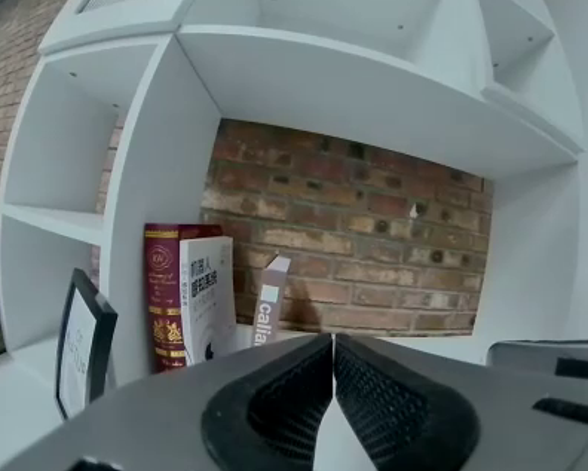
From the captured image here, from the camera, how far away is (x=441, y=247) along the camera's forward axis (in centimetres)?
51.9

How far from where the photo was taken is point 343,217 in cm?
51.9

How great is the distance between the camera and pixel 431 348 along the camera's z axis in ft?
1.530

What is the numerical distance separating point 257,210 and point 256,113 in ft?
0.697

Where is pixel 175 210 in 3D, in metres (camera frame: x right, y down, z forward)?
(-0.188, -0.038, 0.343)

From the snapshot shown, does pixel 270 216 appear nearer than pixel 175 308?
No

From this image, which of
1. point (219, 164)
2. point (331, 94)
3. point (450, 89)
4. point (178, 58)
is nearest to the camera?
point (450, 89)

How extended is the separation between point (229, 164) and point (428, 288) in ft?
1.961

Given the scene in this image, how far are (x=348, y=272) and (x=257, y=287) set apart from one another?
21.7cm

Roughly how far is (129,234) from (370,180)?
1.595ft

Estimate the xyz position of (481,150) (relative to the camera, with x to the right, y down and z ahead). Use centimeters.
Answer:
(36.2, -16.4, 32.8)

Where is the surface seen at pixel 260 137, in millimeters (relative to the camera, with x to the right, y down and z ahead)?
(-85, -235, 515)

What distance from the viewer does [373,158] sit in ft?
1.680

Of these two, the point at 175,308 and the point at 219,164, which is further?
the point at 219,164

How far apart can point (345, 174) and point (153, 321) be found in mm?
471

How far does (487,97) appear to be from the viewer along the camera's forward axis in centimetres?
20.1

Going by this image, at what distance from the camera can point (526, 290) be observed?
0.328 meters

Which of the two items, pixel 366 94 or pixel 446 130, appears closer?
pixel 366 94

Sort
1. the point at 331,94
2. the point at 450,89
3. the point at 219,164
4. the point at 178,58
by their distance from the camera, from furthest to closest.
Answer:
the point at 219,164
the point at 331,94
the point at 178,58
the point at 450,89

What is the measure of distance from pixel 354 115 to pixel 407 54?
0.310 m

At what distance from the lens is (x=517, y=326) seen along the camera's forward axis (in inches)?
13.12

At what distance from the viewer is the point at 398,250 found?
52.0 centimetres

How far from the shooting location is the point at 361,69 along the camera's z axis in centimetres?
22.6
